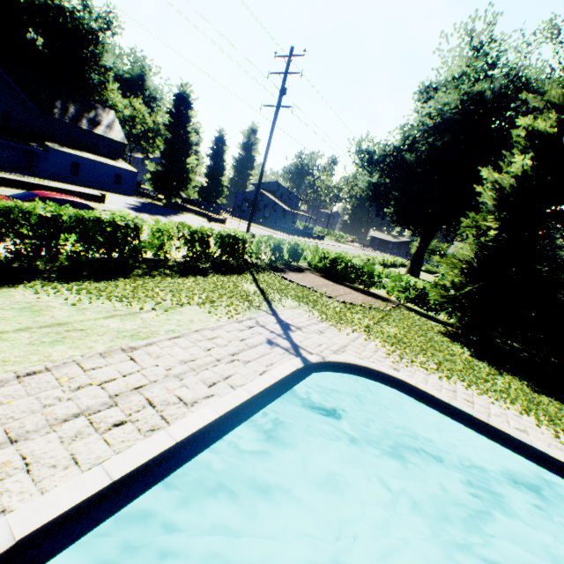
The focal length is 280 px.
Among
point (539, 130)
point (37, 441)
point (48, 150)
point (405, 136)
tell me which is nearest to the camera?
point (37, 441)

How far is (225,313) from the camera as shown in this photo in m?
8.77

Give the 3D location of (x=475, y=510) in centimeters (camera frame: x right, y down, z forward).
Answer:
(476, 562, 693)

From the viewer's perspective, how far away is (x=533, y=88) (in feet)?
83.4

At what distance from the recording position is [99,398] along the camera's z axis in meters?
4.28

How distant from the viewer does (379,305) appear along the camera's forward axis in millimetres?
15820

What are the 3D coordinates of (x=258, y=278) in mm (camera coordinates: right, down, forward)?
(-1152, -152, 13914)

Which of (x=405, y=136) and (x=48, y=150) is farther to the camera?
(x=48, y=150)

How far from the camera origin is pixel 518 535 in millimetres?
6496

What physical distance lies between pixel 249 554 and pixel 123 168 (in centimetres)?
4395

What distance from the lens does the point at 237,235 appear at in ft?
47.9

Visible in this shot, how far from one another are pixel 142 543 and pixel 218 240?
11324 millimetres

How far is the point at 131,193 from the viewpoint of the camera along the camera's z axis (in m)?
40.2

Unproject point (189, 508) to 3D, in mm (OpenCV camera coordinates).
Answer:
(-1619, 3936, 4910)

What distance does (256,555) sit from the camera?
548cm

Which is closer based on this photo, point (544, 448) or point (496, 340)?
point (544, 448)

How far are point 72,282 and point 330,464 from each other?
8850 mm

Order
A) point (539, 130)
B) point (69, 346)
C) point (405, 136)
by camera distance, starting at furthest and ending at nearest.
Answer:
1. point (405, 136)
2. point (539, 130)
3. point (69, 346)

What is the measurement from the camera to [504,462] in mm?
6570

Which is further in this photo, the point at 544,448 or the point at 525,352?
the point at 525,352

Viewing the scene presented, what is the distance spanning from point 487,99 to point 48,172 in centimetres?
4482

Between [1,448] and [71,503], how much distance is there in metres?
1.19

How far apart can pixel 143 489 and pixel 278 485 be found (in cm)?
442
